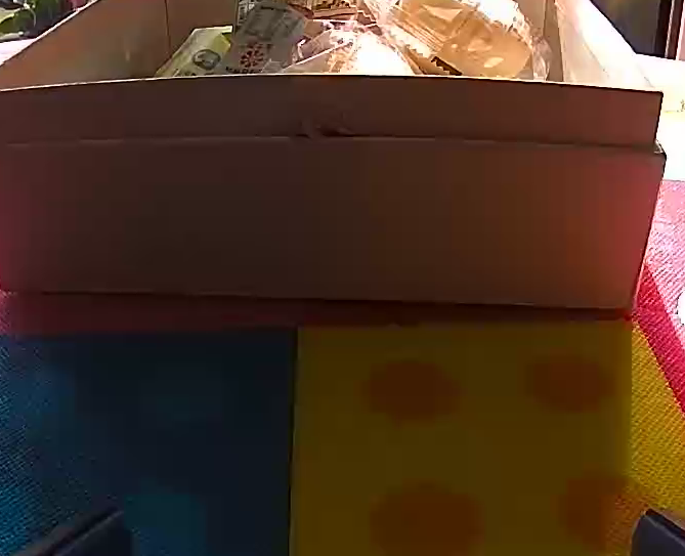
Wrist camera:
> how far is it the colourful play mat near x=471, y=441 to the surface at x=373, y=319
Answer in centimetres.
Around 5.3 cm.
> Depth-wise, the surface at x=525, y=4 or the surface at x=90, y=347: which comes first?
The surface at x=90, y=347.
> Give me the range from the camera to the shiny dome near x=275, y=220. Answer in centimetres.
No shiny dome in this image.
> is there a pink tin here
No.
> Find the depth of the surface at x=674, y=65. Answer in centimetres.
Around 40.8 cm.
